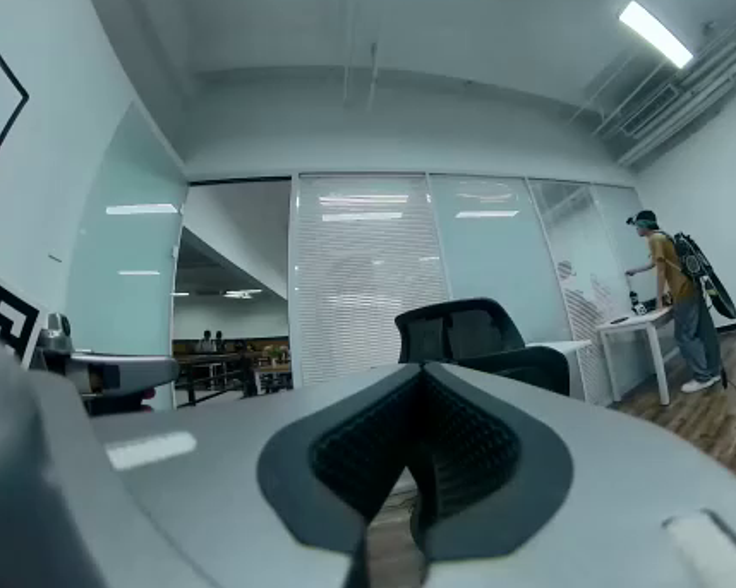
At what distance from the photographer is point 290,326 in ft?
5.852

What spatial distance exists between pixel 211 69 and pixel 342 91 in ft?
4.176

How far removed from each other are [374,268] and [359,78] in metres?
1.889

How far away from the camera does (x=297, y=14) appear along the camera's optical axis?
1.324 m

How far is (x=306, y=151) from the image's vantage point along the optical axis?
1961 mm

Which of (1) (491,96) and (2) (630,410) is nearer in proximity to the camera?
(2) (630,410)

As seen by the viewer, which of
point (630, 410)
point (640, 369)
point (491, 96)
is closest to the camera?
point (630, 410)

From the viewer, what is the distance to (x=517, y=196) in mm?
2017

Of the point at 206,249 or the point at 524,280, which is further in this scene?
the point at 206,249

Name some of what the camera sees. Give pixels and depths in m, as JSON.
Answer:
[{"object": "chair", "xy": [467, 335], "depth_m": 0.577}]

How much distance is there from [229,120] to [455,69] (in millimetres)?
2165

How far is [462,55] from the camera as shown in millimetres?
1605

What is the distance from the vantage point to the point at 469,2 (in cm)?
110.9

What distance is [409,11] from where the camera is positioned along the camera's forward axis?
4.151 ft

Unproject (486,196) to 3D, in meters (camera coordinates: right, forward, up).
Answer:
(1.029, 2.001, 0.849)

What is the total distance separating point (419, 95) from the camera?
6.996 feet

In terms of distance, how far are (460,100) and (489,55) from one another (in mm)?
619

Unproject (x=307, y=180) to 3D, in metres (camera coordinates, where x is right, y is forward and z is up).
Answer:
(-0.502, 1.947, 0.873)
